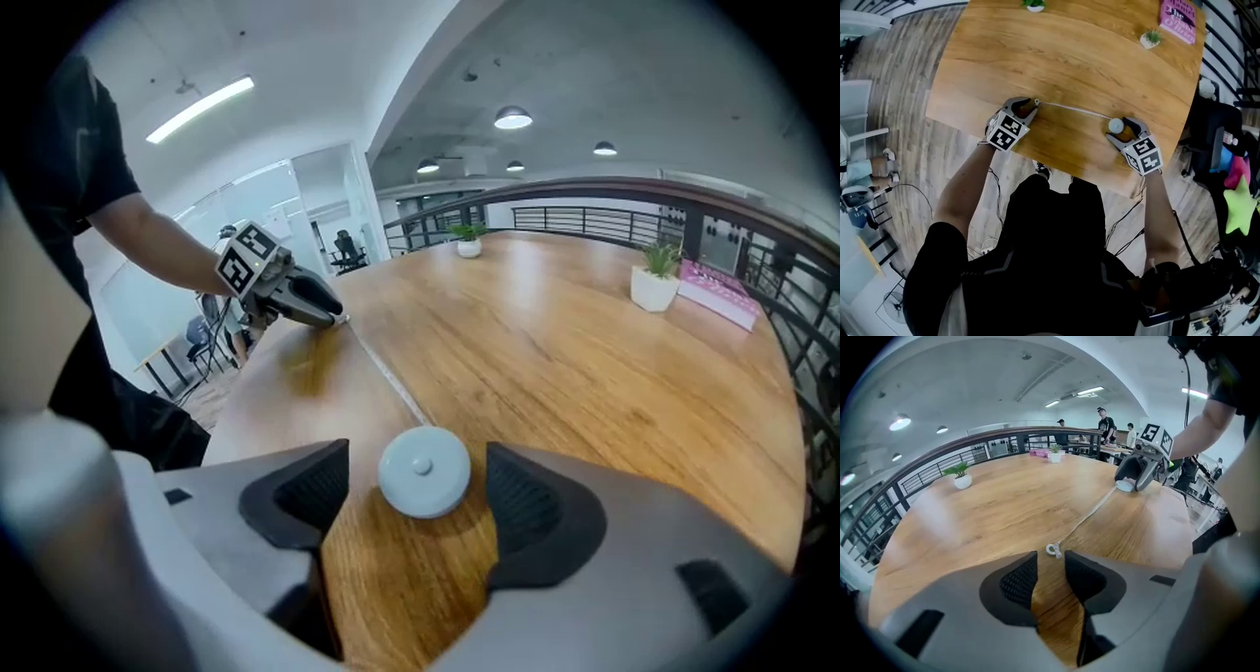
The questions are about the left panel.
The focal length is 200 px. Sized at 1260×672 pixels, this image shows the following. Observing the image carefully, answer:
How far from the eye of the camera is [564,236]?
0.592 m

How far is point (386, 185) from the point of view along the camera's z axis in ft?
14.462

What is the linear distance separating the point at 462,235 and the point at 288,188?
10.440 feet

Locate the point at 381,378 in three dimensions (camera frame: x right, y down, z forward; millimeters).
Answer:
(-35, 32, 181)

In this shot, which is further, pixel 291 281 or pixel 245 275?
pixel 291 281

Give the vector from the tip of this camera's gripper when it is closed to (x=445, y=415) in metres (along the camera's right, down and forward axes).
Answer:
(0.025, -0.003, 0.028)

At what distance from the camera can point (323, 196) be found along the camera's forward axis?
400.8 cm

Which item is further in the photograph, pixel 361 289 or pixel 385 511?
pixel 361 289

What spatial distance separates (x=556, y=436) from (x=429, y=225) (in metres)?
7.429

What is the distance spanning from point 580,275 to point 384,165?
5.975m

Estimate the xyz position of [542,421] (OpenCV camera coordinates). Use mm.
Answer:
(80, 50, 112)

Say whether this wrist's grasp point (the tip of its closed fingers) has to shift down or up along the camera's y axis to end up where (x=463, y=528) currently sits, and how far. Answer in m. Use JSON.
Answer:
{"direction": "down", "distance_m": 0.037}

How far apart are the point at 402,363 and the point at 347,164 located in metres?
4.116

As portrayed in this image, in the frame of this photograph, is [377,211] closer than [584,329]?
No

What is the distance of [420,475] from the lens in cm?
8.3

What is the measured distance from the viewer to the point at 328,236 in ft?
15.583

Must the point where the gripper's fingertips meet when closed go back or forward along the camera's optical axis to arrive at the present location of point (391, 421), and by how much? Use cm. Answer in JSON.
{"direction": "forward", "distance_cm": 3.2}

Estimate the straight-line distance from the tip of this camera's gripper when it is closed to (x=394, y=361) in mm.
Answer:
100

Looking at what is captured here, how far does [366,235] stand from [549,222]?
6.149 metres

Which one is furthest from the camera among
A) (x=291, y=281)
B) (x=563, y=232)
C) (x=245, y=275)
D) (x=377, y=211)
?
(x=377, y=211)

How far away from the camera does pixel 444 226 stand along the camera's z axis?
6298mm

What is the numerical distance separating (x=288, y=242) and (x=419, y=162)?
4286 millimetres

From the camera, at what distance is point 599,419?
0.100 metres

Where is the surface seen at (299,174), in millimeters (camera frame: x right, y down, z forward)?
(-2716, -3865, 3296)

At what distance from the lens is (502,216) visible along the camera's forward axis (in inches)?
248.67

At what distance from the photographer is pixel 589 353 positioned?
0.146 metres

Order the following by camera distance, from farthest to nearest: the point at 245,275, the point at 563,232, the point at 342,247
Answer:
1. the point at 342,247
2. the point at 563,232
3. the point at 245,275
